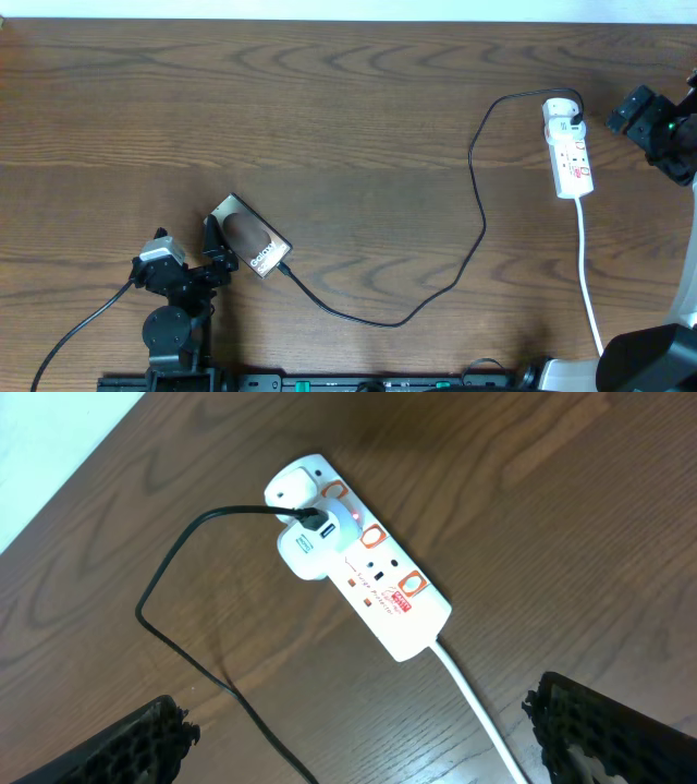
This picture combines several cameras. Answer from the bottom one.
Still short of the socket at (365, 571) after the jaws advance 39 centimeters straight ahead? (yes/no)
no

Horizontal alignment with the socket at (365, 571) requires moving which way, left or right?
right

